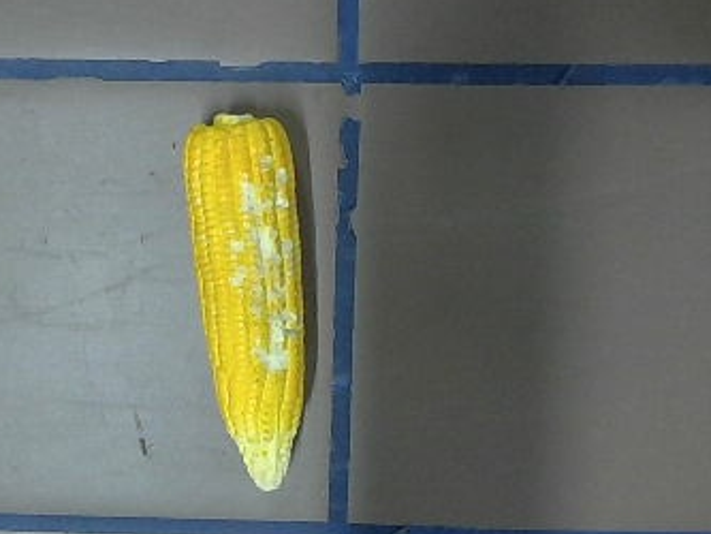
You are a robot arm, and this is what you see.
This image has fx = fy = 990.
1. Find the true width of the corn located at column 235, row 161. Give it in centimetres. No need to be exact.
5 cm
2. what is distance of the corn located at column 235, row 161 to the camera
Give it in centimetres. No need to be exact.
46 cm
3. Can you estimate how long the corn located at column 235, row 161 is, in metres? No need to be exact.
0.19 m
